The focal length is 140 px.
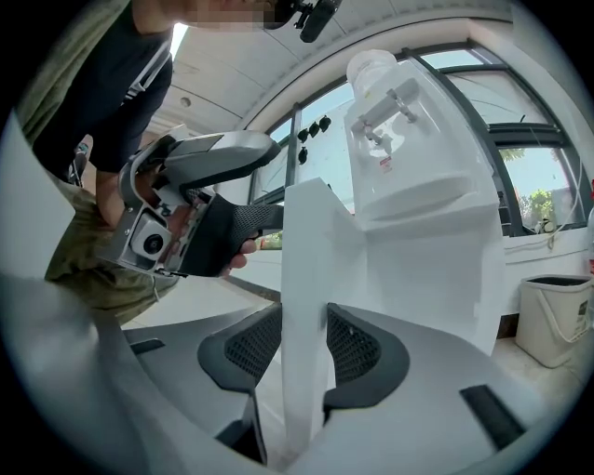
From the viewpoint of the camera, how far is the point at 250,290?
1183 mm

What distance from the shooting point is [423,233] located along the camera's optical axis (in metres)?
0.188

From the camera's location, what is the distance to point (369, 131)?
0.286m

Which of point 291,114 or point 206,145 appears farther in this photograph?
point 291,114

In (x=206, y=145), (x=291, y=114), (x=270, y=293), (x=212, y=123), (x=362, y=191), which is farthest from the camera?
(x=212, y=123)

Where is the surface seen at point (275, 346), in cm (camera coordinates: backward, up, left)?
(-9.4, -8.6, 1.8)

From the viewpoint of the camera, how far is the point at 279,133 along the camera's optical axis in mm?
1989

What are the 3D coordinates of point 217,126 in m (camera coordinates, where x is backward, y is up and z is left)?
(-2.301, 2.326, 1.698)

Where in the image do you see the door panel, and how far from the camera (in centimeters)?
[311,270], 10.6 centimeters

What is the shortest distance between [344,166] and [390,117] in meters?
0.904

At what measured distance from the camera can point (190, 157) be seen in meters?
0.067

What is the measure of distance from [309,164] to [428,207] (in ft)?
4.669

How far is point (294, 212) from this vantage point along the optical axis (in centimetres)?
11.3

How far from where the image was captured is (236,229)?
0.137m

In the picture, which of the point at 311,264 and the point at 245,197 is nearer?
the point at 311,264

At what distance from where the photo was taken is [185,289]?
55.47 inches

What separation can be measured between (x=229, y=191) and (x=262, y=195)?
0.597 meters

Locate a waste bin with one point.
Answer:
(557, 317)

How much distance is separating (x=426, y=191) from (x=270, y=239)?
160.0 centimetres
